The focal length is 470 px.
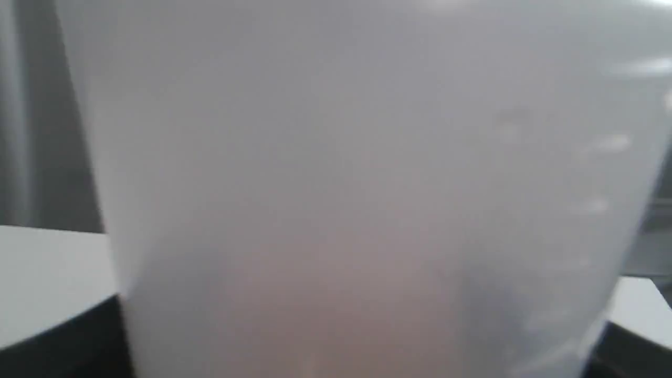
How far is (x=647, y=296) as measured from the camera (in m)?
0.601

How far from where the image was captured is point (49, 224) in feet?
2.152

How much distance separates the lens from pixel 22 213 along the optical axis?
671 millimetres

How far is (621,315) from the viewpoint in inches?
22.08

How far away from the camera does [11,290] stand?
502 mm

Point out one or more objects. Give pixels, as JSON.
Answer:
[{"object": "translucent bottle", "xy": [357, 184]}]

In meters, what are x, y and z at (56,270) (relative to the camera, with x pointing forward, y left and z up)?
(0.535, 0.319, -0.104)

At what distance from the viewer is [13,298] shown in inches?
19.37

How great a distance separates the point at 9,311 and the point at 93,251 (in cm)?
11.3

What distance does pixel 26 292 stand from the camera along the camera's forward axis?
500 millimetres

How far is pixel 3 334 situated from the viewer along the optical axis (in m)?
0.456

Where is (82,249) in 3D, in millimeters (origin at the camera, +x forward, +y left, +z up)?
(573, 310, -86)
